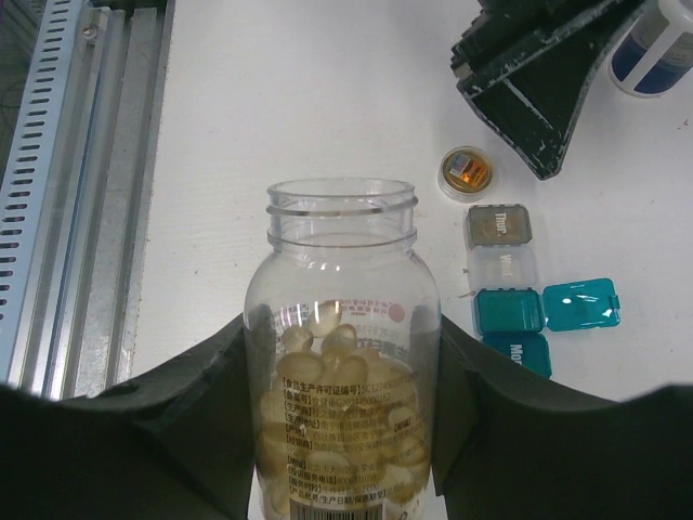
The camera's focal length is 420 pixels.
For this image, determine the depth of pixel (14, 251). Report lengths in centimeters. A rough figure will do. Somewhere near 32 centimeters.
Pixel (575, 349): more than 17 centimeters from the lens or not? Yes
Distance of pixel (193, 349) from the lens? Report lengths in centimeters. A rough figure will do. Around 10 centimeters.
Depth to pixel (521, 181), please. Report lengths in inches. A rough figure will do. Approximately 12 inches.
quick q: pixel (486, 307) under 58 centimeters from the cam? Yes
